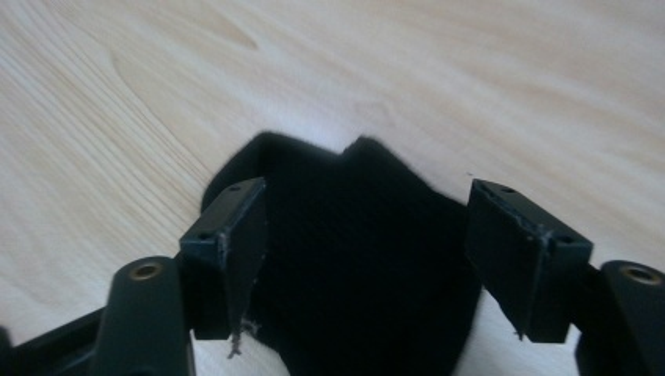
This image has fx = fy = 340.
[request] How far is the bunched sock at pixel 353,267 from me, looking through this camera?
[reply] ~11.7 centimetres
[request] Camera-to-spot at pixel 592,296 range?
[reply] ~6.6 centimetres
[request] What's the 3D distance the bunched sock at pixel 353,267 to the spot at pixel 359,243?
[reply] ~0.9 centimetres
